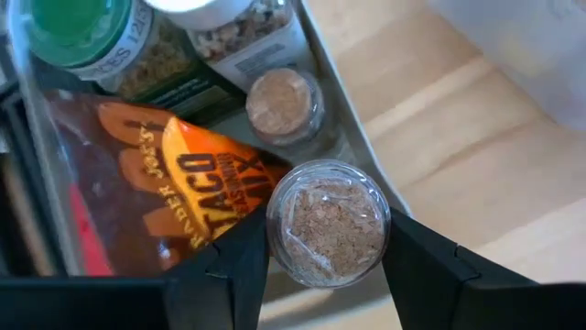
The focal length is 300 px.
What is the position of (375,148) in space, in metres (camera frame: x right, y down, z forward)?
(0.049, -0.012, 0.182)

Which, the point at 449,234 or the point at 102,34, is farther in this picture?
the point at 449,234

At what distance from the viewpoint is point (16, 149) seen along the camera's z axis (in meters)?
0.221

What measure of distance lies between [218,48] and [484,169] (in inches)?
6.12

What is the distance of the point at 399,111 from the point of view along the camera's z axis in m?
0.180

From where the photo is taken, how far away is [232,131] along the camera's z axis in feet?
0.631

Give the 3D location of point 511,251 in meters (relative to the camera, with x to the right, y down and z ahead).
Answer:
(0.120, 0.046, 0.163)

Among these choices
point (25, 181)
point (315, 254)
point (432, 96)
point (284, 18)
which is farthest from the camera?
point (25, 181)

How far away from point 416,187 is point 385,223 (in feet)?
0.329

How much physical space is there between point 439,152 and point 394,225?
104 millimetres

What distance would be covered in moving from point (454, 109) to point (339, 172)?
0.402ft

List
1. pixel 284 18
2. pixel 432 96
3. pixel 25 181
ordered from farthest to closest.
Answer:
pixel 25 181 → pixel 432 96 → pixel 284 18

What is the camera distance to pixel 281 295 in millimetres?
189

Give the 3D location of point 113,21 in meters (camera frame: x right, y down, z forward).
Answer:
(-0.060, -0.048, 0.097)

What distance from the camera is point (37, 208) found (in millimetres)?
214

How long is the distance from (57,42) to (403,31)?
17.4cm

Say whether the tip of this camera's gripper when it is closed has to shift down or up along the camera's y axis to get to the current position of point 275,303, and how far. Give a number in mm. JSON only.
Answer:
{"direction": "down", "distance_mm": 68}

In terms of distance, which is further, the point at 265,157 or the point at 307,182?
the point at 265,157

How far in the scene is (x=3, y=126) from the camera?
22.3cm

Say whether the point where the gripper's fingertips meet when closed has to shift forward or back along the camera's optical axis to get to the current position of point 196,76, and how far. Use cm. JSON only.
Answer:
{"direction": "forward", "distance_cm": 2.2}

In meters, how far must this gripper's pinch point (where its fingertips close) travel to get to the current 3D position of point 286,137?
0.043

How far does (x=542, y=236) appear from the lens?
160mm

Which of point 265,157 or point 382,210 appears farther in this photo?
point 265,157

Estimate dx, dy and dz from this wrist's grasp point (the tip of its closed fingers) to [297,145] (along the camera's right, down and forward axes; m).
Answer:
(-0.010, -0.030, 0.034)

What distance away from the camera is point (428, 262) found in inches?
2.78

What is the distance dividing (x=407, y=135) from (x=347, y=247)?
11.5 centimetres

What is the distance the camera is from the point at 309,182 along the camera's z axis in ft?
0.286
